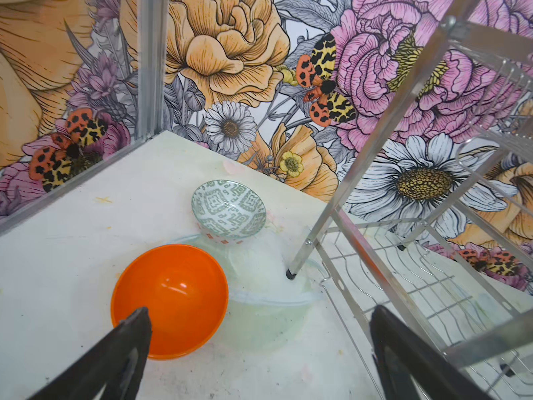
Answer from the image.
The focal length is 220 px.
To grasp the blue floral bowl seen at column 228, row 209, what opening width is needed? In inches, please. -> Somewhere near 4 inches.
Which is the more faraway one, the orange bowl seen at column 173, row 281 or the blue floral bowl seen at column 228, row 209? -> Looks like the blue floral bowl.
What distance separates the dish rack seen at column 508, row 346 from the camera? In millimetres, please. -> I'd say 151 millimetres.
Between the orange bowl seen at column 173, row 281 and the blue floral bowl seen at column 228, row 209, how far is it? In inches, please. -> Roughly 6 inches.
